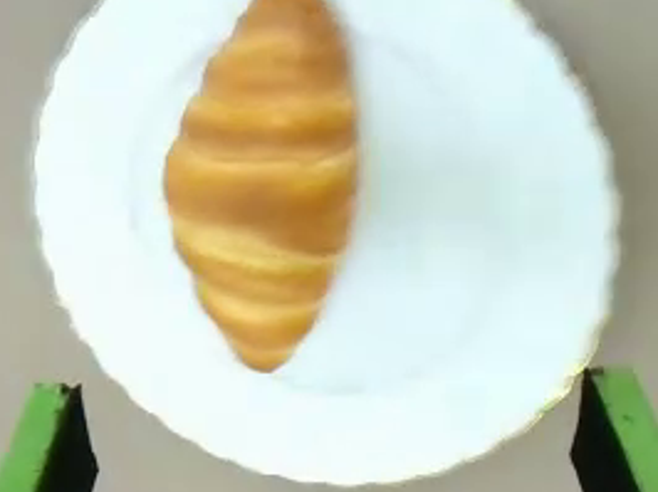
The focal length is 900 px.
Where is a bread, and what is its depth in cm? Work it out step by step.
Location: (263, 161)
Edges: (169, 157), (355, 184)
Size in pixels = √((355 − 169)² + (184 − 157)²) = 188 px
Actual size ≈ 6.3 cm
Depth = focal length × actual size ÷ size in pixels = 900 × 6.3 ÷ 188 = 30.2 cm
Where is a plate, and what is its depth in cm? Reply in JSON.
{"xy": [461, 322], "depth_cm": 32.4}
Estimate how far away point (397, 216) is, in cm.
32.2
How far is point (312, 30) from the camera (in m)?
0.289
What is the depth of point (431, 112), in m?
0.307
